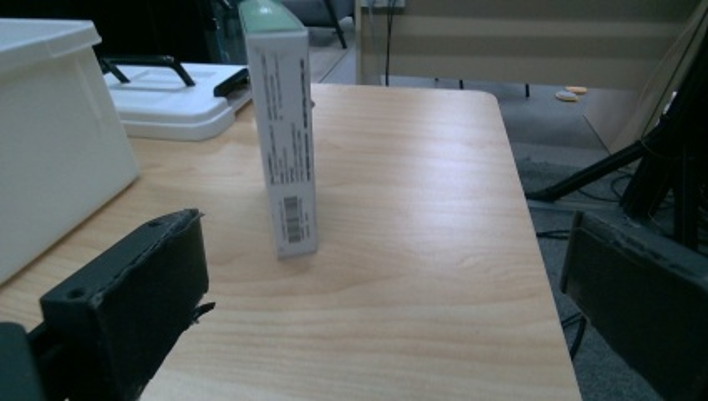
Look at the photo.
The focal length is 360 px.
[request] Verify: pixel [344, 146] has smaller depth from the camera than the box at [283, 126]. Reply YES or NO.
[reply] NO
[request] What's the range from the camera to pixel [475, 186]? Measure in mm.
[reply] About 307 mm
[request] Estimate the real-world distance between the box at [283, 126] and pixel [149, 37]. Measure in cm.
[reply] About 122.6 cm
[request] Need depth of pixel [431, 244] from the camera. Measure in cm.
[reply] About 25.2 cm
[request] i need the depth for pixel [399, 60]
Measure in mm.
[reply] About 1447 mm
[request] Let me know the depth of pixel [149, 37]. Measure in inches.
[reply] About 45.0 in
